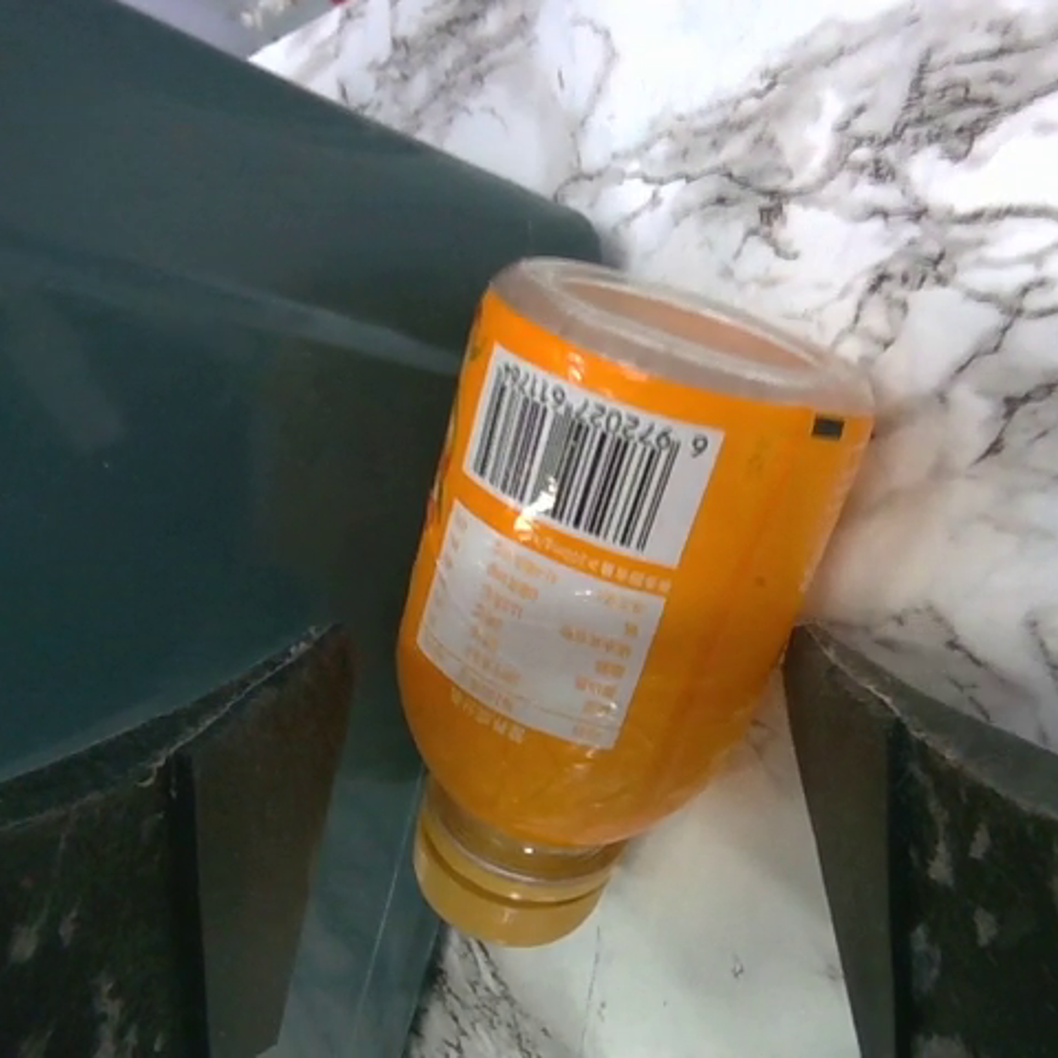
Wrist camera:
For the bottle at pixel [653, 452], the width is 5.8 centimeters.
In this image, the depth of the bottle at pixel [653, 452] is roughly 10.8 centimeters.
